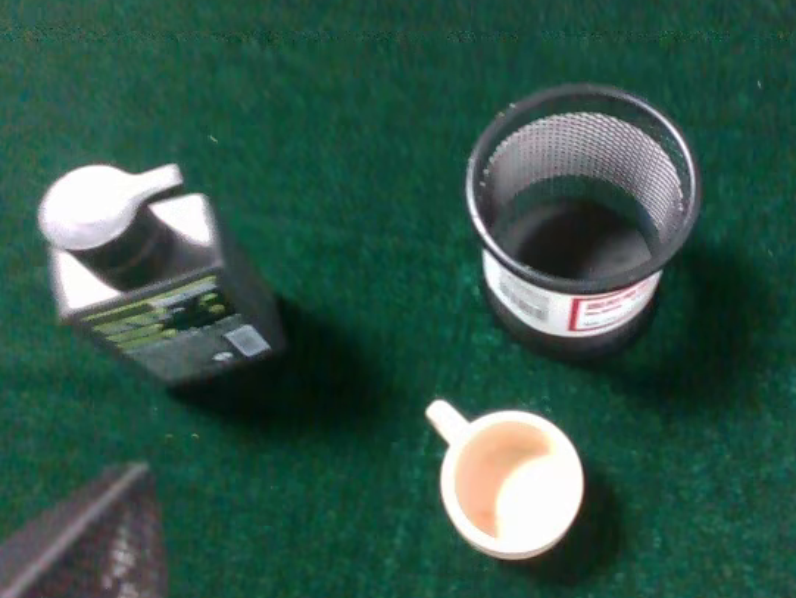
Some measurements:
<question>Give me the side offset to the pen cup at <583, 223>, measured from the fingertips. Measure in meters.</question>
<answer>0.053 right</answer>
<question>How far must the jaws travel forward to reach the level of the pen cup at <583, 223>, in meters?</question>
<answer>0.314</answer>
